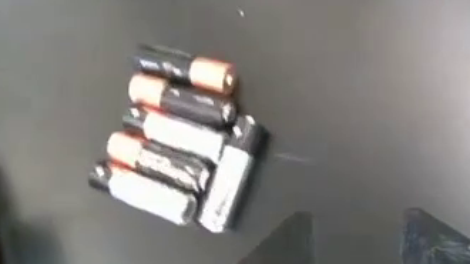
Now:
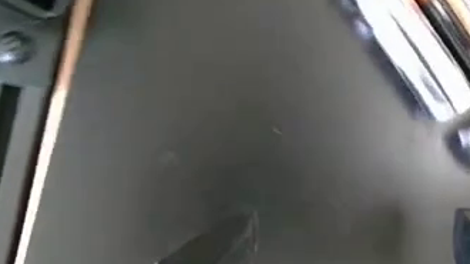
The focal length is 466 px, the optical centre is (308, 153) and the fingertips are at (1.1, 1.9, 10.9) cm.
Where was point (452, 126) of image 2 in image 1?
[192, 219]
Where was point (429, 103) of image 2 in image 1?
[173, 216]
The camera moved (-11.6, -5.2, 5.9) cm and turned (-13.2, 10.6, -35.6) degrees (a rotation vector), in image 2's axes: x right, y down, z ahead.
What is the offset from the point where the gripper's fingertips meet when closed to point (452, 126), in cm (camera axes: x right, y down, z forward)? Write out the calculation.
In image 1: (192, 219)
Lens distortion: small
With the camera's turn undone = (192, 219) rotated by (13.2, -10.6, 35.6) degrees = (113, 4)
Parallax in x = 113 − 452 = -339 px
Pixels from centre = 113 − 308 = -195 px
Depth = (focal length × move right − pixels from centre × move ahead) / parallax = (466 × (-11.6) − (-195) × 5.9) / (-339) = (-5405.6 − (-1150.5)) / (-339) = -4255.1 / (-339) = 12.6 cm
Right of the camera = (x − centre x) × depth / focal length = (452 − 308) × 12.6 / 466 = 3.9 cm
Down from the camera = (y − centre y) × depth / focal length = (126 − 153) × 12.6 / 466 = -0.7 cm
Offset = (right, down, depth) − fingertips = (3.9, -0.7, 12.6) − (1.1, 1.9, 10.9) = (2.8, -2.6, 1.7) cm
Would the fingertips close on that exact spot? no
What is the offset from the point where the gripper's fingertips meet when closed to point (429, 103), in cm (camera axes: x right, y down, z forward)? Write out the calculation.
In image 1: (173, 216)
Lens distortion: small
With the camera's turn undone = (173, 216) rotated by (13.2, -10.6, 35.6) degrees = (96, -12)
Parallax in x = 96 − 429 = -333 px
Pixels from centre = 96 − 308 = -212 px
Depth = (focal length × move right − pixels from centre × move ahead) / parallax = (466 × (-11.6) − (-212) × 5.9) / (-333) = (-5405.6 − (-1250.8)) / (-333) = -4154.8 / (-333) = 12.5 cm
Right of the camera = (x − centre x) × depth / focal length = (429 − 308) × 12.5 / 466 = 3.2 cm
Down from the camera = (y − centre y) × depth / focal length = (103 − 153) × 12.5 / 466 = -1.3 cm
Offset = (right, down, depth) − fingertips = (3.2, -1.3, 12.5) − (1.1, 1.9, 10.9) = (2.1, -3.2, 1.6) cm
Would the fingertips close on that exact spot? no
